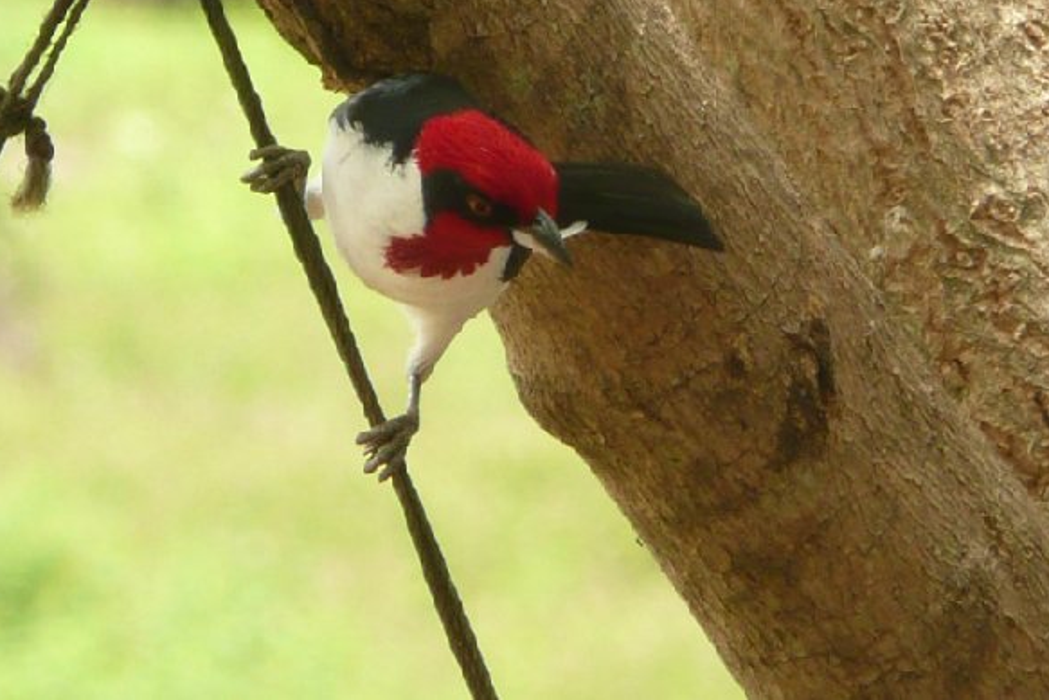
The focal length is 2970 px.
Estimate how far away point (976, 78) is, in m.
1.060
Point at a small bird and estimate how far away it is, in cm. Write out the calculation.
Pixel: (456, 215)
Edge pixels: (254, 189), (700, 211)
Apparent size = √((700 − 254)² + (211 − 189)²) = 447 px
Real size ≈ 13.0 cm
Distance from the camera = focal length × real size ÷ apparent size = 2970 × 13.0 ÷ 447 = 86.4 cm
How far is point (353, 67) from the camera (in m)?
0.904
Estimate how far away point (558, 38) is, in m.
0.886
